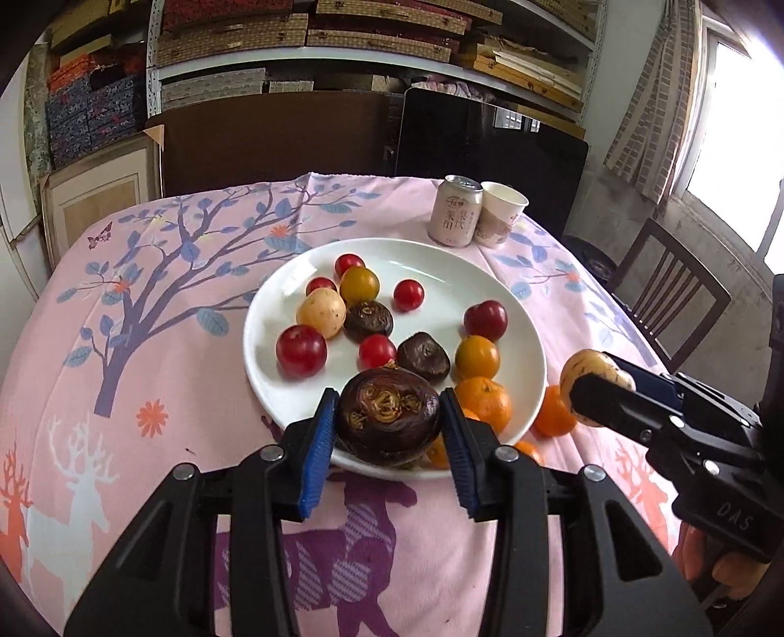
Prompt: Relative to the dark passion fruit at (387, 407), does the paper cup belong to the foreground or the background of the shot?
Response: The background

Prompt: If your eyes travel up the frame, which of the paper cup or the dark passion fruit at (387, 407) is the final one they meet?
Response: The paper cup

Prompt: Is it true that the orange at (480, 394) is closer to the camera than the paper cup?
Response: Yes

